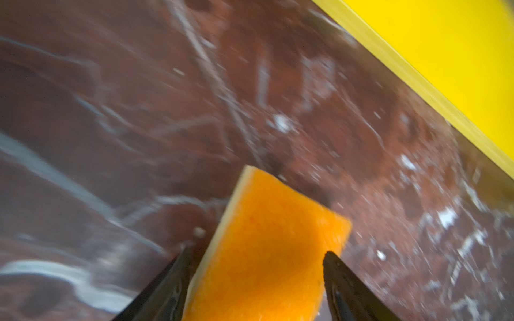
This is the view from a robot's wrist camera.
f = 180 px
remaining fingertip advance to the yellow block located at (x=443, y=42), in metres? 0.098
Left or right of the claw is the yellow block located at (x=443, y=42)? right
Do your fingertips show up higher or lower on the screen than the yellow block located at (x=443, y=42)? lower
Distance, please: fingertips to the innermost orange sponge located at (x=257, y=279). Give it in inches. 0.4
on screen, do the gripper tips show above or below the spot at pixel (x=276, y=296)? above
